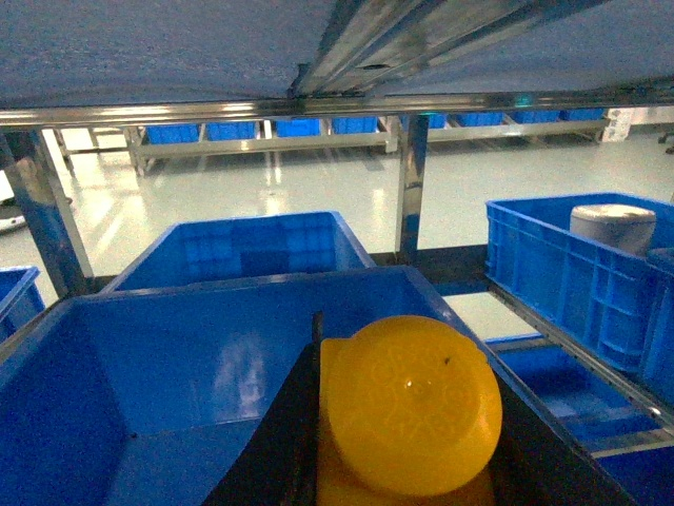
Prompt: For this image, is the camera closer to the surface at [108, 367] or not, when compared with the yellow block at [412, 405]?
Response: no

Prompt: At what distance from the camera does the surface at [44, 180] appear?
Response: 73.0 cm

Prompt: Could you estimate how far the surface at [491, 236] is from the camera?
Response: 90.2 cm

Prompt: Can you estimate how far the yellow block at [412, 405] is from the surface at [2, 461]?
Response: 34.7 cm

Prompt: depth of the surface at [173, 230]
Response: 78.7 cm

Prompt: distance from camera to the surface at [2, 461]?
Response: 28.6 cm

